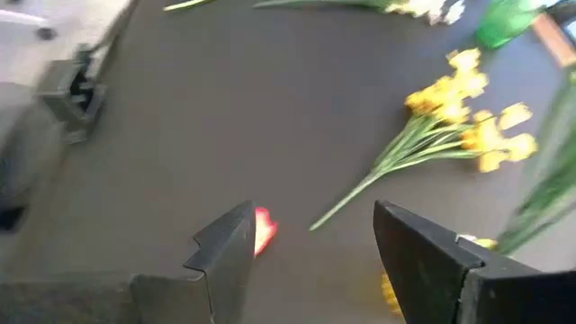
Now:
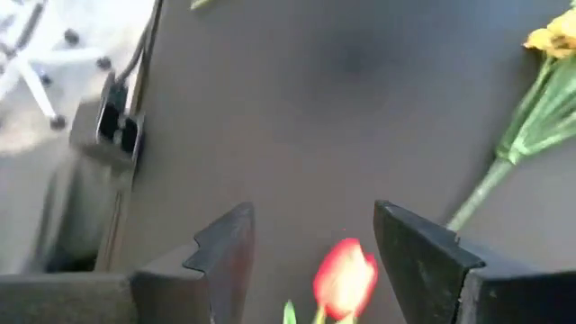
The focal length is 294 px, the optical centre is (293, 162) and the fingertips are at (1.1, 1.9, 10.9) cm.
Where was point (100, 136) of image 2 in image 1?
[68, 93]
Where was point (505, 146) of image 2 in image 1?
[376, 164]
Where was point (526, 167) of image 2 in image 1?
[388, 181]
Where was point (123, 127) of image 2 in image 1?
[87, 90]
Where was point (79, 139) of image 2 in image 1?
[46, 91]
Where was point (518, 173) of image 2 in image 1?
[382, 183]
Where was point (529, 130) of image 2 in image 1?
[393, 156]
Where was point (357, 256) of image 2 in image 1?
[260, 220]
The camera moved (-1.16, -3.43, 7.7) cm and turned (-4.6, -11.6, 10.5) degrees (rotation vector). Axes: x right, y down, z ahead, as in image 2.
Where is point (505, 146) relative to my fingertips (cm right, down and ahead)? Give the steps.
In image 1: (376, 164)
Lens distortion: small
With the camera's turn undone = (376, 164) rotated by (4.6, 11.6, -10.5) degrees = (442, 117)
Shift in x = 442 − 505 = -63 px
Pixels from centre = 442 − 293 = 149 px
Depth = (focal length × move right − pixels from centre × move ahead) / shift = (294 × (-1.16) − 149 × 7.7) / (-63) = (-341.04 − 1147.3) / (-63) = -1488.34 / (-63) = 23.6 cm
Right of the camera ≈ 17.1 cm
Down from the camera ≈ -1.4 cm
From the fingertips = (right, down, depth) − fingertips = (17.1, -1.4, 23.6) − (1.1, 1.9, 10.9) = (16.0, -3.3, 12.7) cm
If I closed now, would that point be between the fingertips? no
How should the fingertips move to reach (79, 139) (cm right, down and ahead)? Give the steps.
In image 1: (46, 91)
Lens distortion: small
With the camera's turn undone = (46, 91) rotated by (4.6, 11.6, -10.5) degrees = (122, 113)
Shift in x = 122 − 79 = 43 px
Pixels from centre = 122 − 293 = -171 px
Depth = (focal length × move right − pixels from centre × move ahead) / shift = (294 × (-1.16) − (-171) × 7.7) / 43 = (-341.04 − (-1316.7)) / 43 = 975.66 / 43 = 22.7 cm
Right of the camera ≈ -16.7 cm
Down from the camera ≈ -1.9 cm
From the fingertips = (right, down, depth) − fingertips = (-16.7, -1.9, 22.7) − (1.1, 1.9, 10.9) = (-17.8, -3.8, 11.8) cm
If I closed now, would that point be between the fingertips? no
